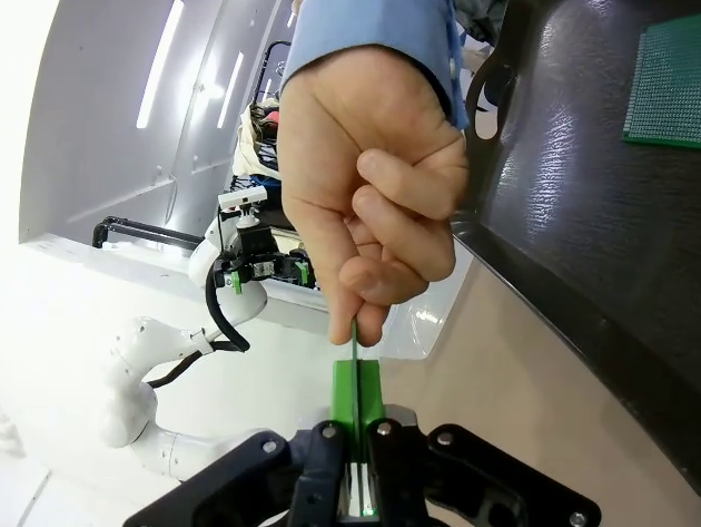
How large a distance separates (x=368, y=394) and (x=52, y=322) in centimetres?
233.9

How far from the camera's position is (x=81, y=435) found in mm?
2022

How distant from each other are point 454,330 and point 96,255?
1.982 metres

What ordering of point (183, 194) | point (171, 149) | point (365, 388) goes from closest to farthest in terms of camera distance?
point (365, 388)
point (171, 149)
point (183, 194)

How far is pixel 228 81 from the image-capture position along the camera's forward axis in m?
4.665

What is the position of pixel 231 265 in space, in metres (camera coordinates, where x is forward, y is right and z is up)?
(0.596, -0.181, -0.003)

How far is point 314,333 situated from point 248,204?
1.350 m

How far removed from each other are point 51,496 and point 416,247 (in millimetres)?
3332

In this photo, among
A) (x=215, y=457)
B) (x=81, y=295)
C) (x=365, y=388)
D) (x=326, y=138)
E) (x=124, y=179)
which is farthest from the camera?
(x=124, y=179)

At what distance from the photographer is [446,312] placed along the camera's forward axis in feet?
1.901

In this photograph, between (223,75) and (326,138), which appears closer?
(326,138)

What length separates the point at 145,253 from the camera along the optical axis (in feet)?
6.782

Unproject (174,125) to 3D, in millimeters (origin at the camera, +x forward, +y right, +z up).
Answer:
(3505, -1722, 1356)

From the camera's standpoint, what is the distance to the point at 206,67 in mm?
3746

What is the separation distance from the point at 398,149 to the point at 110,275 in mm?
1942

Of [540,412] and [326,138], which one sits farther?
[540,412]

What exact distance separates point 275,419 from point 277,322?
557 mm

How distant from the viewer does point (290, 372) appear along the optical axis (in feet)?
6.345

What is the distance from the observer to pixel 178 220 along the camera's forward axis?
442.6cm

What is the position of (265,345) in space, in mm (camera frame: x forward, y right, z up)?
(1891, -414, -399)

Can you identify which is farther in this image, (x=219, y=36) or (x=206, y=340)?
(x=219, y=36)

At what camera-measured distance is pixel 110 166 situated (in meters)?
2.512

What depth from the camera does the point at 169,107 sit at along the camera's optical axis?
127.76 inches
